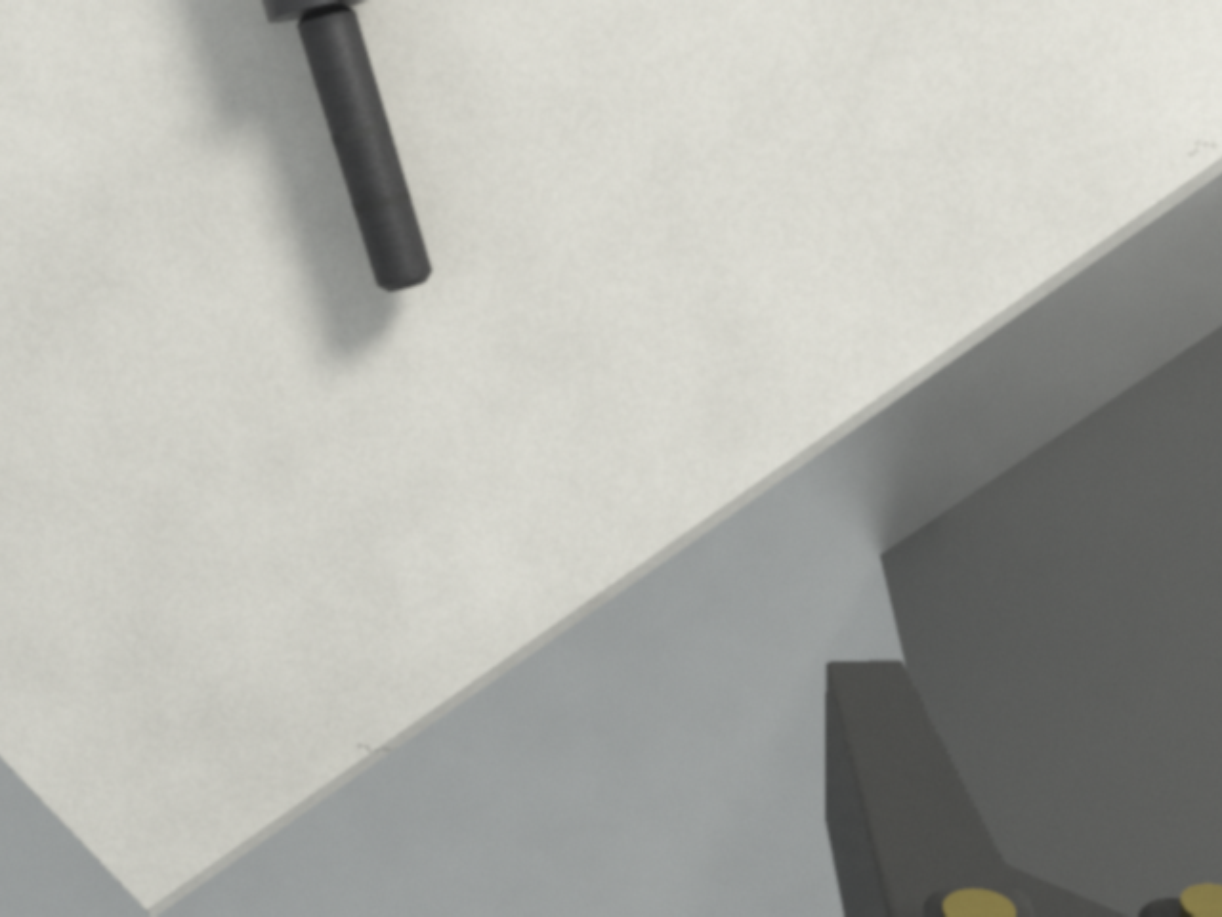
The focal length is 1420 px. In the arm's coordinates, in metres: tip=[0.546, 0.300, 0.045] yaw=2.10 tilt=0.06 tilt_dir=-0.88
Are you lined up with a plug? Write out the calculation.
Plug: at (359, 136)
Spot straight below the gripper: (449, 602)
Error right in the picture ≈ -0.003 m
Error up in the picture ≈ 0.056 m
Picture right, in the arm's axes = (cos(yaw), sin(yaw)) = (cos(2.10), sin(2.10)) = (-0.505, 0.863)
Picture up, in the arm's axes = (-sin(yaw), cos(yaw)) = (-0.863, -0.505)
Move = error right × picture right + error up × picture up = -0.003 × (-0.505, 0.863) + 0.056 × (-0.863, -0.505) = (-0.047, -0.031) m
New position = tip + move = (0.546, 0.300) + (-0.047, -0.031) = (0.499, 0.269) m
Distance to move = √((-0.047)² + (-0.031)²) = 0.056 m
Lined up (within 0.02 m)? 0.056 ≥ 0.02, so no
